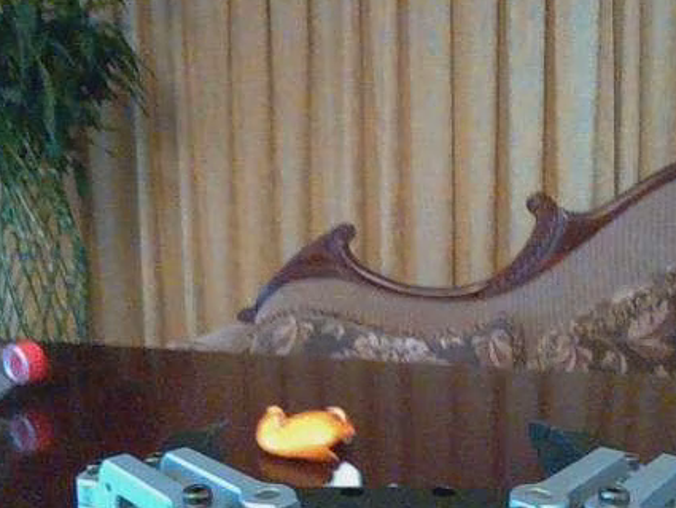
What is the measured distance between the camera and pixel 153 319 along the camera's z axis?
2.708 m

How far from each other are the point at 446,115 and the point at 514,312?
89.3 cm

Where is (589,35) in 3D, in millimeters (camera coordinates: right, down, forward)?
(822, -711, 2047)

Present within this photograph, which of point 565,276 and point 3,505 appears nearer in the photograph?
point 3,505

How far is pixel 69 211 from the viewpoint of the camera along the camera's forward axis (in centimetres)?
210.8

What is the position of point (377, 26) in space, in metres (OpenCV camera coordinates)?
(0.147, -0.826, 2.310)

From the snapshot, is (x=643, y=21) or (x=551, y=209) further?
(x=643, y=21)

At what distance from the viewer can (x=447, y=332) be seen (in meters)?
1.620

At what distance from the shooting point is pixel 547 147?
7.012 feet

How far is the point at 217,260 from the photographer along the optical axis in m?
2.634

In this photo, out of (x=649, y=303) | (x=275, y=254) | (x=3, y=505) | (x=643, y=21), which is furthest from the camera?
(x=275, y=254)

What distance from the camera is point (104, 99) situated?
223.4 cm

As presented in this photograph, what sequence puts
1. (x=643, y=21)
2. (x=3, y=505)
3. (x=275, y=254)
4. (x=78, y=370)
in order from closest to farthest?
(x=3, y=505) → (x=78, y=370) → (x=643, y=21) → (x=275, y=254)

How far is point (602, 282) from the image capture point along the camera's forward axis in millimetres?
1579

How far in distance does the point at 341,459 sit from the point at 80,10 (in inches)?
79.54

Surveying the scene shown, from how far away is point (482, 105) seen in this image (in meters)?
2.210

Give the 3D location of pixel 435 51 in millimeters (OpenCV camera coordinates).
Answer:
(348, -718, 2251)

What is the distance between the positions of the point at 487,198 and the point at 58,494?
2031mm

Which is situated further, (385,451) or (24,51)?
(24,51)

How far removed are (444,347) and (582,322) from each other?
0.337 meters

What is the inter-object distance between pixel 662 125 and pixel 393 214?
959mm

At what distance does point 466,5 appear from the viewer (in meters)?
2.209

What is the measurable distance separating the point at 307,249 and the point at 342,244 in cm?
10.9
